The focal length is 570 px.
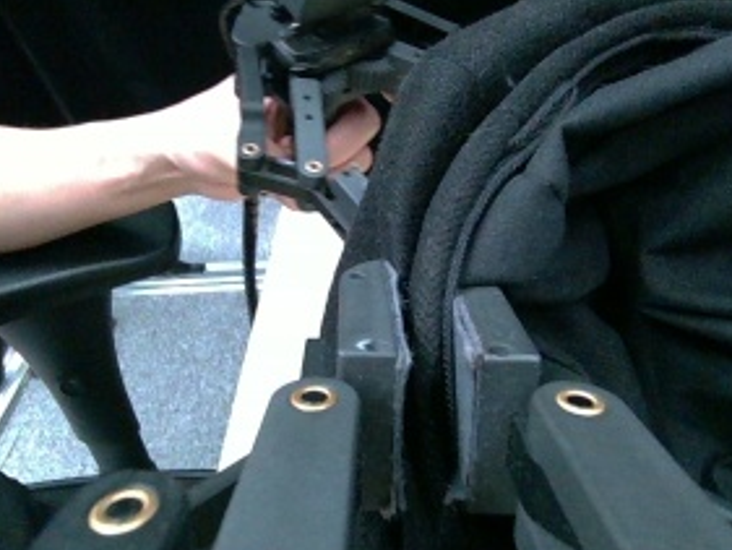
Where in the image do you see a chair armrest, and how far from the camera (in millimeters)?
(1, 288), 382 millimeters

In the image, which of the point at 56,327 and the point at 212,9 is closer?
the point at 56,327

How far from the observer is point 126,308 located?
136.9 centimetres

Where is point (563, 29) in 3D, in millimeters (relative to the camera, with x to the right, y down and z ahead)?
(32, -39, 90)

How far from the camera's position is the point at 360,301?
0.268 ft

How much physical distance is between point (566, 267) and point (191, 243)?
143.2 cm

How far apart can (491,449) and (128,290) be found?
1.46 metres

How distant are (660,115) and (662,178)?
1.3cm

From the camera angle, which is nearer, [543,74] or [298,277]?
[543,74]

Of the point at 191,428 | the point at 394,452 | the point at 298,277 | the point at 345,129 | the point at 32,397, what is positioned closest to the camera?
the point at 394,452

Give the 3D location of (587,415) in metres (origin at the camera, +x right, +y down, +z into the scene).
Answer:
(0.024, 0.015, 0.062)

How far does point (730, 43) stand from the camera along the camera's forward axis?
88 millimetres

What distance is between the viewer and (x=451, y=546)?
0.271ft

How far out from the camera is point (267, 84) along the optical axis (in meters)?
0.23

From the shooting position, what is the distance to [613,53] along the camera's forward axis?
0.09 m

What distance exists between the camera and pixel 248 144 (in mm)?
207

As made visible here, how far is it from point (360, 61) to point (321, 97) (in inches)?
1.11

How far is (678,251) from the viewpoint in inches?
4.00
